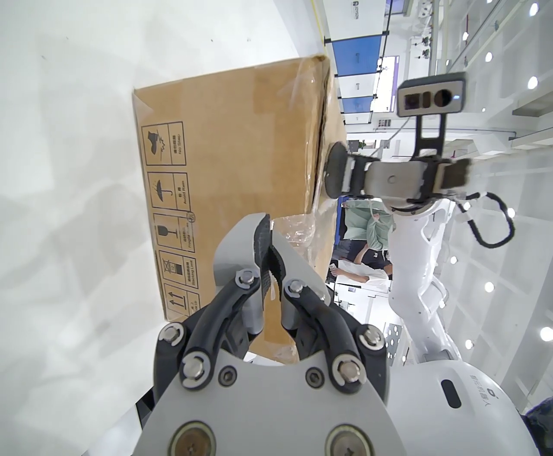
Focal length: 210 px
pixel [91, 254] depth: 6.3 inches.
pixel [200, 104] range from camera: 6.0 inches.
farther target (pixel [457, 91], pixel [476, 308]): Pixel [476, 308].
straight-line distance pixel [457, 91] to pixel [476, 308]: 220.0 inches.
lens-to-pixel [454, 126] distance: 153.7 inches.
